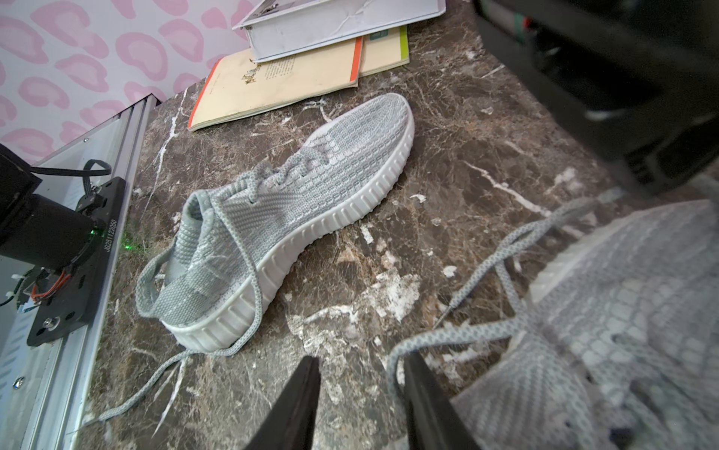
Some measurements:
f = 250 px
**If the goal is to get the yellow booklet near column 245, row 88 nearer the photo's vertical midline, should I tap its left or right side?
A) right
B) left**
B

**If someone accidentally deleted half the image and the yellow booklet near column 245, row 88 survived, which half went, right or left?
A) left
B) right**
B

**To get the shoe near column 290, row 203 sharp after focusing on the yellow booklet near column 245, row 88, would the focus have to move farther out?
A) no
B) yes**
A

